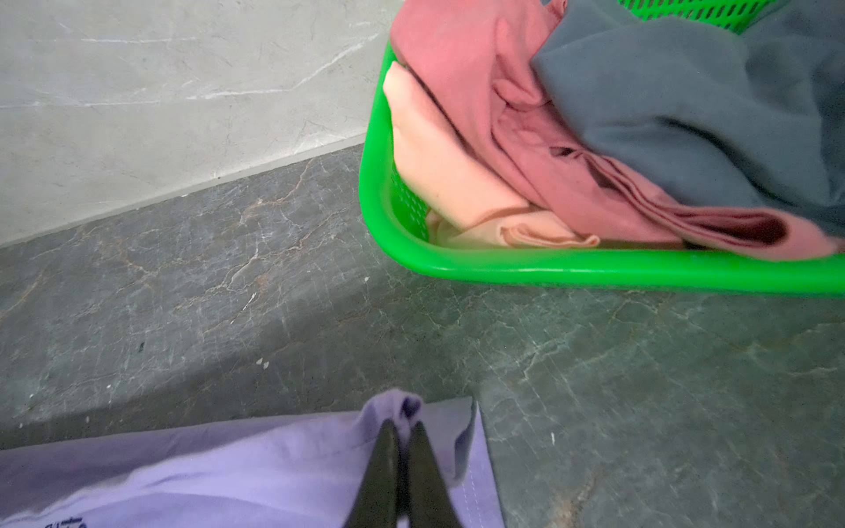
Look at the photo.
Which side of the grey-blue tee located at (685,91), left or right from the camera's view, can a gripper come in from sideways with no risk of bumping the peach tee located at (434,159)? -> right
If I pad the canvas so the grey-blue tee located at (685,91) ends up centred, which side needs no padding, right or left? -> left
If the pink tee located at (480,91) were removed, would the number of items to the left of the gripper, from the camera's view, go down? -> no
